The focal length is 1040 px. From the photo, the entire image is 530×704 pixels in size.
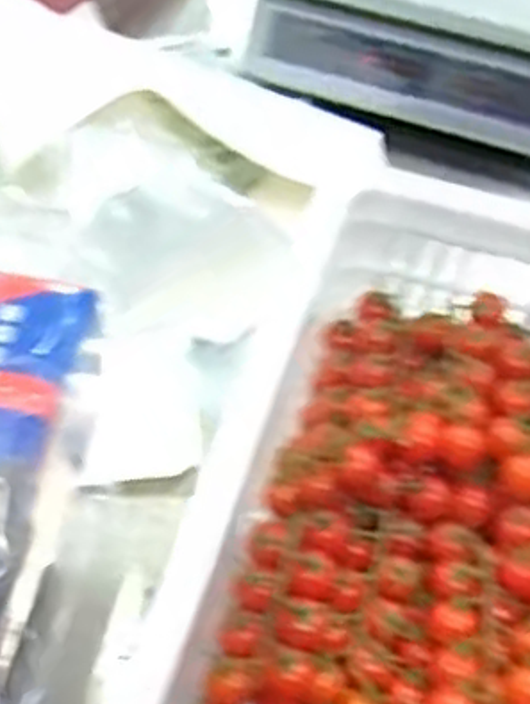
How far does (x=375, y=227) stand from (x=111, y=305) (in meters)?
0.223

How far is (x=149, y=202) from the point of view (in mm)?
750

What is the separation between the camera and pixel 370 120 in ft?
3.110

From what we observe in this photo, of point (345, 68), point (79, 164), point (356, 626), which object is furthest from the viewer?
point (345, 68)

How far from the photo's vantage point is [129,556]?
2.263 feet

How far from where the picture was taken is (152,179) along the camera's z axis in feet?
2.439

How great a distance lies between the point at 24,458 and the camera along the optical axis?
0.445 metres

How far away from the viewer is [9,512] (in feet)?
1.463

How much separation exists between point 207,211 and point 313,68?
0.240 metres

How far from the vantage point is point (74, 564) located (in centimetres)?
66.4

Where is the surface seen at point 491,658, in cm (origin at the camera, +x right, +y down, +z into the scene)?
(11.6, 15.9, 54.6)

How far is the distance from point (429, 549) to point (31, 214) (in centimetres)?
36.7

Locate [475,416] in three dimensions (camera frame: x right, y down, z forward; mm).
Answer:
(120, 37, 605)

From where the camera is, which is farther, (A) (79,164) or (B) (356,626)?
(A) (79,164)

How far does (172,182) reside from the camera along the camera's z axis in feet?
2.456

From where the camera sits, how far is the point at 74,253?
74.8cm

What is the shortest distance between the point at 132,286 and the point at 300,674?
337mm

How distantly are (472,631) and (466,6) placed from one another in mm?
575

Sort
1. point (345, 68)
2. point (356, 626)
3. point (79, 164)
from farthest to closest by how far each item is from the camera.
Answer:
point (345, 68), point (79, 164), point (356, 626)

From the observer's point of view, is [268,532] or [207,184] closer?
[268,532]

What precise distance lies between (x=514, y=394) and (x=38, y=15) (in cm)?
60.4

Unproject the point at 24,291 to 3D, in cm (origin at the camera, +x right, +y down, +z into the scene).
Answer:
(-12.2, -3.1, 51.9)
